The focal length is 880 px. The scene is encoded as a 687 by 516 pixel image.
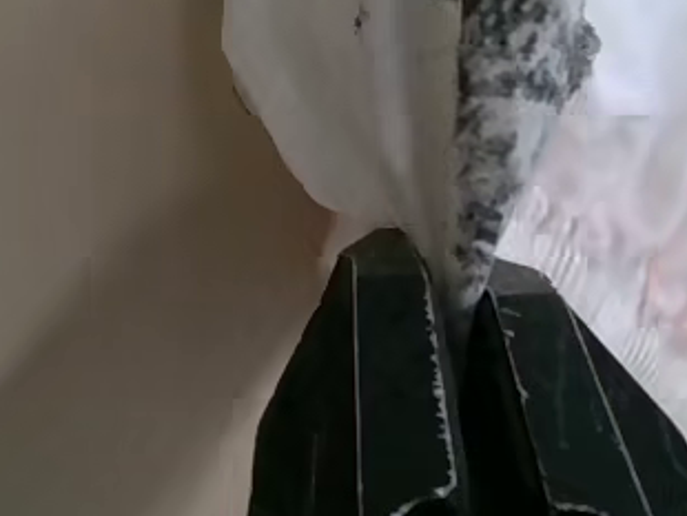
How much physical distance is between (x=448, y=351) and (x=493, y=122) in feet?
0.063

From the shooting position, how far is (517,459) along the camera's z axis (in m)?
0.064

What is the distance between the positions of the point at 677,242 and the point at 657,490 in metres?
0.088

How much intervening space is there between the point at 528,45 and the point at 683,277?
89mm

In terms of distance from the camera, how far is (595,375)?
0.068m

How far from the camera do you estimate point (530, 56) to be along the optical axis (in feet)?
0.225

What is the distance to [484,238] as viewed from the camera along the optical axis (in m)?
0.072

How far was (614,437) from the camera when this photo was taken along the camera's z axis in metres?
0.064

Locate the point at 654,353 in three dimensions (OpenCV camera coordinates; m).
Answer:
(0.051, 0.015, 0.144)

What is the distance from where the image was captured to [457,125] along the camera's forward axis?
0.071m

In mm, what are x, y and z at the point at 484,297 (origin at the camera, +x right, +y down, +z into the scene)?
(12, 3, 73)

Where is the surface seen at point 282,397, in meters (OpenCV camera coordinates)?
(-0.005, 0.011, 0.069)

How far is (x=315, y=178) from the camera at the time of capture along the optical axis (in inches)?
3.94

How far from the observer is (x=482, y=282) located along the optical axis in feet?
0.240

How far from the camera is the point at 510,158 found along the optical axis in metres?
0.071
